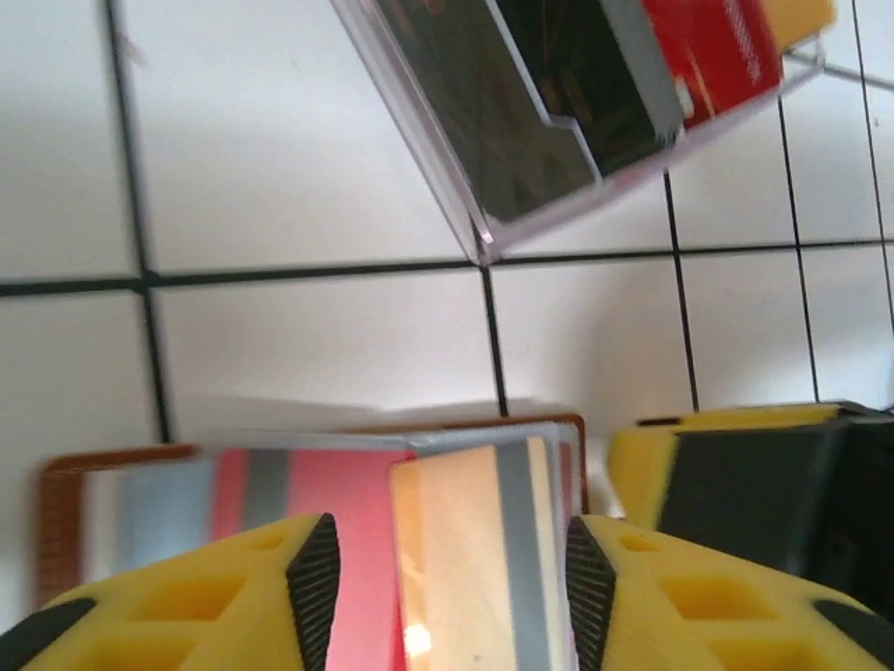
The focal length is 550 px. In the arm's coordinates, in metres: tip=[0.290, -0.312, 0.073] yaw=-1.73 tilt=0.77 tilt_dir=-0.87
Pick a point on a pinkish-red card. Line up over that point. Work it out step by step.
Pinkish-red card: at (351, 519)
Spot straight below the gripper: (330, 487)
Gap right in the image ≈ 0.005 m
Gap up in the image ≈ -0.008 m
Image right, in the arm's axes = (cos(yaw), sin(yaw)) = (cos(-1.73), sin(-1.73)) = (-0.159, -0.987)
Image up, in the arm's axes = (-sin(yaw), cos(yaw)) = (0.987, -0.159)
Move = gap right · image right + gap up · image up = 0.005 · (-0.159, -0.987) + (-0.008) · (0.987, -0.159) = (-0.009, -0.004) m
Target = tip + move = (0.290, -0.312) + (-0.009, -0.004) = (0.281, -0.316) m
Distance to move = √((-0.009)² + (-0.004)²) = 0.010 m
Lined up before the move (within 0.02 m)? 0.010 < 0.02, so yes
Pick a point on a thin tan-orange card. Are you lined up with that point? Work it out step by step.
Thin tan-orange card: at (468, 561)
Spot straight below the gripper: (330, 487)
Gap right in the image ≈ 0.040 m
Gap up in the image ≈ -0.023 m
Image right, in the arm's axes = (cos(yaw), sin(yaw)) = (cos(-1.73), sin(-1.73)) = (-0.159, -0.987)
Image up, in the arm's axes = (-sin(yaw), cos(yaw)) = (0.987, -0.159)
Move = gap right · image right + gap up · image up = 0.040 · (-0.159, -0.987) + (-0.023) · (0.987, -0.159) = (-0.029, -0.036) m
Target = tip + move = (0.290, -0.312) + (-0.029, -0.036) = (0.261, -0.348) m
Distance to move = √((-0.029)² + (-0.036)²) = 0.046 m
Lined up (within 0.02 m)? 0.046 ≥ 0.02, so no
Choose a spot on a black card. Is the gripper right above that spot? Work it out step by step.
Black card: at (475, 98)
Spot straight below the gripper: (330, 487)
Gap right in the image ≈ 0.033 m
Gap up in the image ≈ 0.107 m
Image right, in the arm's axes = (cos(yaw), sin(yaw)) = (cos(-1.73), sin(-1.73)) = (-0.159, -0.987)
Image up, in the arm's axes = (-sin(yaw), cos(yaw)) = (0.987, -0.159)
Move = gap right · image right + gap up · image up = 0.033 · (-0.159, -0.987) + 0.107 · (0.987, -0.159) = (0.100, -0.050) m
Target = tip + move = (0.290, -0.312) + (0.100, -0.050) = (0.390, -0.362) m
Distance to move = √(0.100² + (-0.050)²) = 0.112 m
Lined up (within 0.02 m)? 0.112 ≥ 0.02, so no
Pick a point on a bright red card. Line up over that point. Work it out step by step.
Bright red card: at (713, 42)
Spot straight below the gripper: (330, 487)
Gap right in the image ≈ 0.089 m
Gap up in the image ≈ 0.124 m
Image right, in the arm's axes = (cos(yaw), sin(yaw)) = (cos(-1.73), sin(-1.73)) = (-0.159, -0.987)
Image up, in the arm's axes = (-sin(yaw), cos(yaw)) = (0.987, -0.159)
Move = gap right · image right + gap up · image up = 0.089 · (-0.159, -0.987) + 0.124 · (0.987, -0.159) = (0.108, -0.108) m
Target = tip + move = (0.290, -0.312) + (0.108, -0.108) = (0.398, -0.420) m
Distance to move = √(0.108² + (-0.108)²) = 0.153 m
Lined up before the move (within 0.02 m)? 0.153 ≥ 0.02, so no
